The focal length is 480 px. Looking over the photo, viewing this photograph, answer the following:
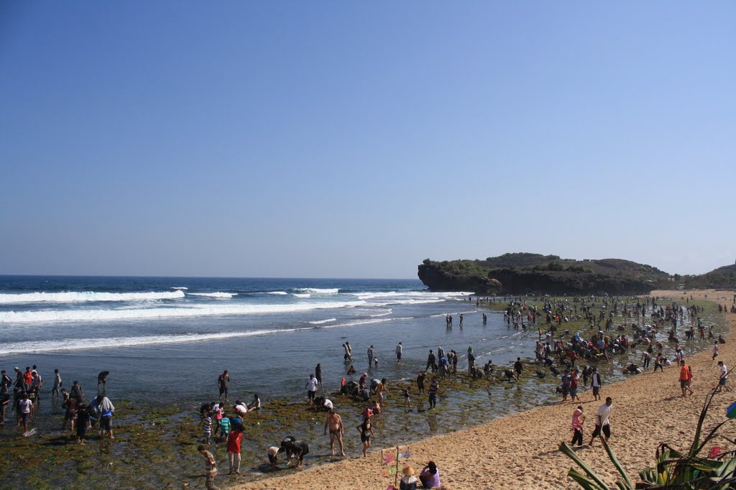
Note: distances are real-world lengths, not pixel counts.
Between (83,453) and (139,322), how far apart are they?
102ft

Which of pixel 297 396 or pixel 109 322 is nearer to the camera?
pixel 297 396

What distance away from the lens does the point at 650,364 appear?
2661 cm

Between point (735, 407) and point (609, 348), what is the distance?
1097 inches

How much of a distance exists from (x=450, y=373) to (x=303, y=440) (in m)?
11.2

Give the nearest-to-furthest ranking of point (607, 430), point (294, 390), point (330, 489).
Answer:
point (330, 489) < point (607, 430) < point (294, 390)

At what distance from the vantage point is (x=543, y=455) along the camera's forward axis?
1257 centimetres

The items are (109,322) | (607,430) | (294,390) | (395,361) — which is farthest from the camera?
(109,322)

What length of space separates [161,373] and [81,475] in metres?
11.4

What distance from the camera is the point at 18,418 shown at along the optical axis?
606 inches

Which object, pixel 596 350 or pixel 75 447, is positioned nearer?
pixel 75 447

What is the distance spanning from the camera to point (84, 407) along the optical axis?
14.1m

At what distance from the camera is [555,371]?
24.2 metres

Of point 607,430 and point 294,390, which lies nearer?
point 607,430

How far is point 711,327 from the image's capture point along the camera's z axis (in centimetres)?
3834

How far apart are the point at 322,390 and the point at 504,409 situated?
7554mm

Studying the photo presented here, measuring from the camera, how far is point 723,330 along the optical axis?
38.5 m

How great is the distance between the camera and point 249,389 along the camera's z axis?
67.2 ft

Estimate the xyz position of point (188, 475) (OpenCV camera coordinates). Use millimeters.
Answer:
(-4455, 5722, 11875)

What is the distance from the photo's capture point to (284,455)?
1341 centimetres

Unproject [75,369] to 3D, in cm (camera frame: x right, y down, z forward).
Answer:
(-1408, 600, 2298)

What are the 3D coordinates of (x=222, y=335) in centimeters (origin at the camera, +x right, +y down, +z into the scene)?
(-1068, 667, 3509)

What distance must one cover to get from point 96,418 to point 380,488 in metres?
9.58
